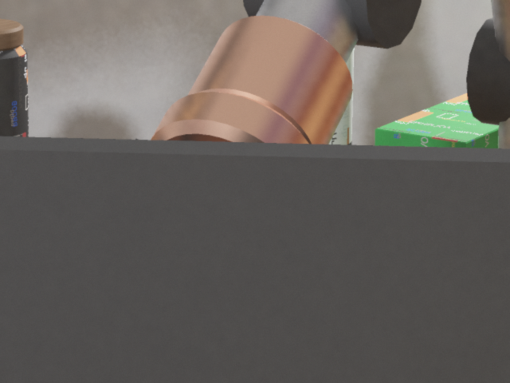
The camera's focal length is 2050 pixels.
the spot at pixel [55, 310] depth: 30in
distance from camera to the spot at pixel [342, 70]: 40in
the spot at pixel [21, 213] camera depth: 29in
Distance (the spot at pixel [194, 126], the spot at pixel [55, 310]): 9in
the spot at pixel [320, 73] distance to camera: 39in
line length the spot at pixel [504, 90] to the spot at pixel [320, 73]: 12in
